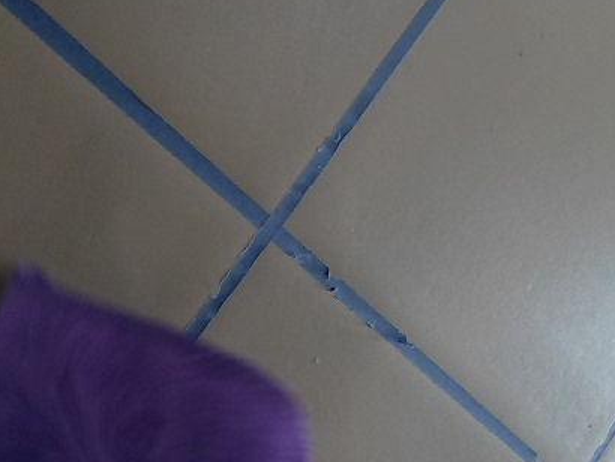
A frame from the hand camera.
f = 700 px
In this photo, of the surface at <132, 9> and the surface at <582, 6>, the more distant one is the surface at <582, 6>.
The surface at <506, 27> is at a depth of 43.1 centimeters.
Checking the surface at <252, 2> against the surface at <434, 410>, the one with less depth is the surface at <252, 2>.
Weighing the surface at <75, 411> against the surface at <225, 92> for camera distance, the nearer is the surface at <75, 411>.
